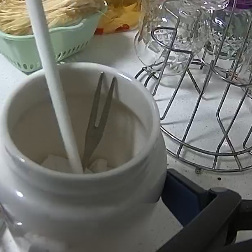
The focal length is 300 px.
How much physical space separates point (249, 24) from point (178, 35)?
0.070 m

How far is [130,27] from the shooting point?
16.48 inches

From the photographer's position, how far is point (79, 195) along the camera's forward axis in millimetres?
96

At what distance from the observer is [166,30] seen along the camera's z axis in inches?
11.02

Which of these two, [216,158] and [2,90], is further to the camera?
[2,90]

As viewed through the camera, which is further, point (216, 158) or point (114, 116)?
point (216, 158)

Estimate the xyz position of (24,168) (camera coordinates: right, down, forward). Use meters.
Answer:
(-0.033, 0.014, 0.094)

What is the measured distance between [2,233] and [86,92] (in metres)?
0.135

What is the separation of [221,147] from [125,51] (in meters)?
0.176

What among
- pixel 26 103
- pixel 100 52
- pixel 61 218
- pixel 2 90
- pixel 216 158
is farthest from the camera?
pixel 100 52

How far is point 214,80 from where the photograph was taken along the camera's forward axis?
356 millimetres

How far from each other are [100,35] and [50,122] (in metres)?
0.295

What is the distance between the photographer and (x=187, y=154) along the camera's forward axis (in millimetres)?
278

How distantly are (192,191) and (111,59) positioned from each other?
10.97 inches

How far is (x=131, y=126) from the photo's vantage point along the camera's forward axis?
0.136m

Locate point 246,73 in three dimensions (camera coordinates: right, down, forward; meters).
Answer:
(0.133, -0.054, 0.311)

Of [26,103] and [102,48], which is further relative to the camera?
[102,48]

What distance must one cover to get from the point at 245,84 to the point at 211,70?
0.161 feet

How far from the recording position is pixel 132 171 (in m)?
0.101

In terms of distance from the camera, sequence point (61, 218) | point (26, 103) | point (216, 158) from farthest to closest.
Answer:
point (216, 158) > point (26, 103) > point (61, 218)

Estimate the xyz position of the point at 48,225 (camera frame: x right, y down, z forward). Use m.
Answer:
(-0.026, 0.035, 0.099)

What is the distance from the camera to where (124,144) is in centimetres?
14.1

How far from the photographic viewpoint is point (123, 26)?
41.1 cm
